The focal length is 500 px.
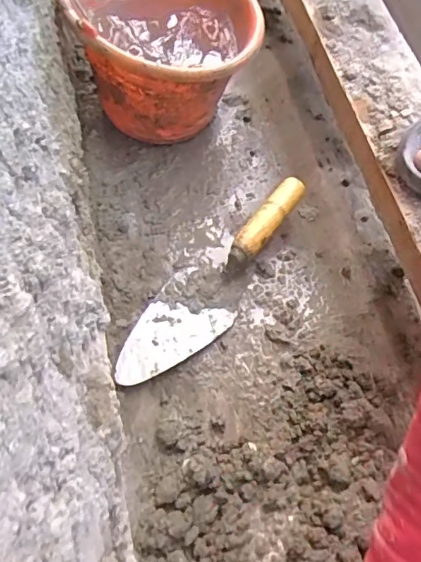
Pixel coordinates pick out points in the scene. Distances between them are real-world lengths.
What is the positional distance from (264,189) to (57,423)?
485mm

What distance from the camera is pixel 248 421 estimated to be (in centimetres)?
53.8

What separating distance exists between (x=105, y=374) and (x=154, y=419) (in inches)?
5.36

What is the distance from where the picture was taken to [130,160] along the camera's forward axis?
0.67m

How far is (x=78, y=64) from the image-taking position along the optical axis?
2.368 ft

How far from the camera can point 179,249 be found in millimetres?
632

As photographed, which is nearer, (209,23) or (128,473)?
(128,473)

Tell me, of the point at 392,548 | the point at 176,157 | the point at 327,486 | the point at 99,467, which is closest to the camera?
the point at 392,548

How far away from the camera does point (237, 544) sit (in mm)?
441

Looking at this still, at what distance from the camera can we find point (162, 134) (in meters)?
0.67

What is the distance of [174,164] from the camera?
683mm

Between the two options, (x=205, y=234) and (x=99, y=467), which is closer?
(x=99, y=467)

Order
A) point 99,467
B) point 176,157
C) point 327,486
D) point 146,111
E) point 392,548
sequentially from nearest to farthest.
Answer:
point 392,548
point 99,467
point 327,486
point 146,111
point 176,157

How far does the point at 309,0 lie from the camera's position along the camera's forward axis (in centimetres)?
62.0

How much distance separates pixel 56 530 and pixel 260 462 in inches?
11.72

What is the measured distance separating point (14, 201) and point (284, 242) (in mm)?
415

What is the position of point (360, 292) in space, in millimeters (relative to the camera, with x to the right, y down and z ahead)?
(188, 15, 623)

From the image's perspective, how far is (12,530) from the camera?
184mm

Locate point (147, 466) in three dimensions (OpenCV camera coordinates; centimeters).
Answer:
(-6.3, 18.6, 50.0)

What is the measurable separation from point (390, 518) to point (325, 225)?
0.44m

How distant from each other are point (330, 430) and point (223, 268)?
226 millimetres

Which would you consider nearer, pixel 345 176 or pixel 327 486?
pixel 327 486

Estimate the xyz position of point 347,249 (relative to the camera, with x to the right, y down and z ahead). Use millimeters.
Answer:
(179, -41, 648)
